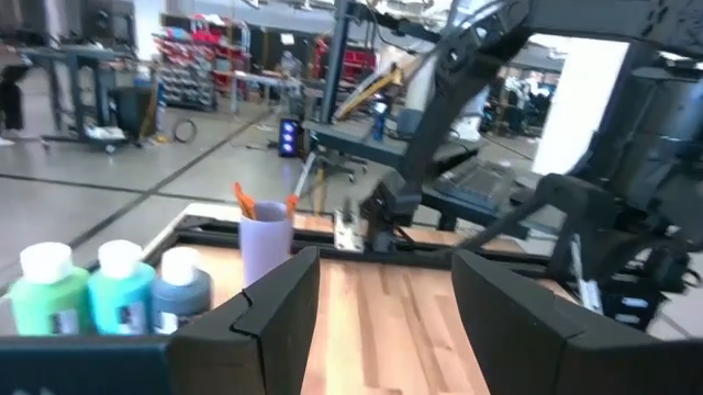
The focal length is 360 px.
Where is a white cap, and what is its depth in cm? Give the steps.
Location: (45, 257)
Edge pixels: (46, 243), (46, 283)
Span in the image = 283 - 243 = 40 px
Actual span ≈ 3.3 cm
Distance = focal length * actual span / span in the image = 360 * 3.3 / 40 = 29.7 cm
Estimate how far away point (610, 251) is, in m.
0.351
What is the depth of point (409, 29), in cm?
109.0
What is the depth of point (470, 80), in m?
0.479
